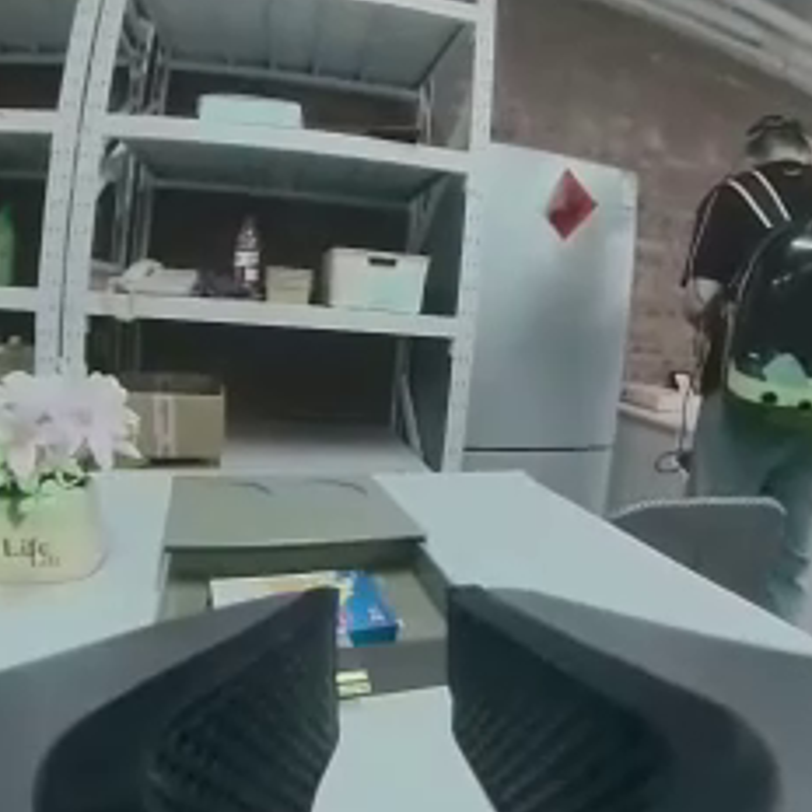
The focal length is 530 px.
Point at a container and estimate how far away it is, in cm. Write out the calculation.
Pixel: (355, 281)
Edges: (322, 277), (420, 285)
Size in the image = √((420 - 322)² + (285 - 277)²) = 98 px
Actual size ≈ 24.2 cm
Distance = focal length · actual size / size in the image = 530 · 24.2 / 98 = 130.9 cm
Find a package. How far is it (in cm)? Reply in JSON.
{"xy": [183, 411], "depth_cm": 118.8}
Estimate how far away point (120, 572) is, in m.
0.44
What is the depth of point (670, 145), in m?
2.17
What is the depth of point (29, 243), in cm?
162.7
